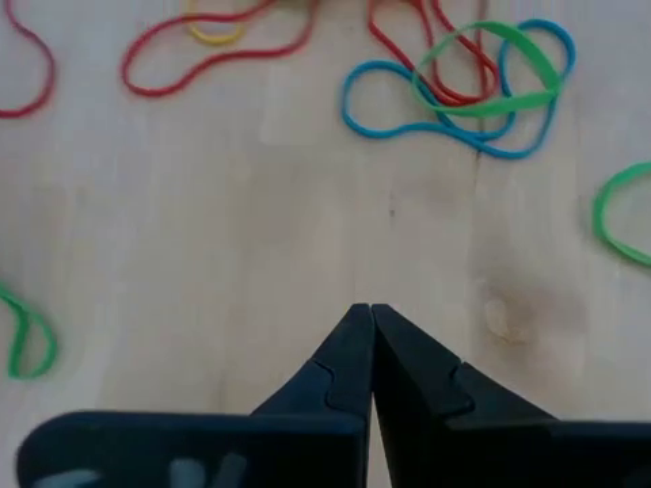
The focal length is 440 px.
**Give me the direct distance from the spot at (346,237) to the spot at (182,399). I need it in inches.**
Approximately 3.5 inches

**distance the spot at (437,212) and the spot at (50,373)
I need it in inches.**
Approximately 6.6 inches

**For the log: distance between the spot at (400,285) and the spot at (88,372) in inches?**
Approximately 5.0 inches

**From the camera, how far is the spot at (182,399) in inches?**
Approximately 6.5 inches

